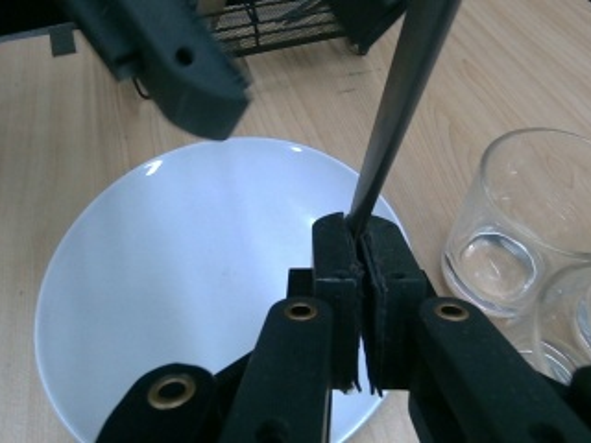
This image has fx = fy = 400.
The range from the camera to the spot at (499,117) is 12.4 inches.
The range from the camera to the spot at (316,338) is 2.6 inches.
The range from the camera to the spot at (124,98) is 13.3 inches.
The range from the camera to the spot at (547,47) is 14.4 inches.
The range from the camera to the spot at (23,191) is 11.3 inches.
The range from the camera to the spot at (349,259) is 3.4 inches.
